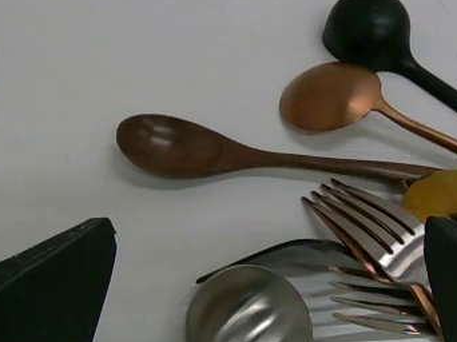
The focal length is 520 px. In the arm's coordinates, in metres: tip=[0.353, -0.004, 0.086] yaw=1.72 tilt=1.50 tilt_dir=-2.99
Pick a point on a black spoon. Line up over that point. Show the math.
Black spoon: at (366, 31)
Spot straight below the gripper: (264, 297)
Offset right in the image ≈ 0.050 m
Offset up in the image ≈ 0.144 m
Image right, in the arm's axes = (cos(yaw), sin(yaw)) = (cos(1.72), sin(1.72)) = (-0.149, 0.989)
Image up, in the arm's axes = (-sin(yaw), cos(yaw)) = (-0.989, -0.149)
Move = offset right * image right + offset up * image up = 0.050 * (-0.149, 0.989) + 0.144 * (-0.989, -0.149) = (-0.150, 0.028) m
Target = tip + move = (0.353, -0.004) + (-0.150, 0.028) = (0.203, 0.024) m
Length of the move = sqrt((-0.150)^2 + 0.028^2) = 0.153 m
Lined up to begin with (within 0.02 m)? 0.153 >= 0.02, so no
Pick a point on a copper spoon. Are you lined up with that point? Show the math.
Copper spoon: at (328, 98)
Spot straight below the gripper: (264, 297)
Offset right in the image ≈ 0.028 m
Offset up in the image ≈ 0.102 m
Image right, in the arm's axes = (cos(yaw), sin(yaw)) = (cos(1.72), sin(1.72)) = (-0.149, 0.989)
Image up, in the arm's axes = (-sin(yaw), cos(yaw)) = (-0.989, -0.149)
Move = offset right * image right + offset up * image up = 0.028 * (-0.149, 0.989) + 0.102 * (-0.989, -0.149) = (-0.105, 0.012) m
Target = tip + move = (0.353, -0.004) + (-0.105, 0.012) = (0.248, 0.008) m
Length of the move = sqrt((-0.105)^2 + 0.012^2) = 0.106 m
Lined up (within 0.02 m)? 0.106 >= 0.02, so no
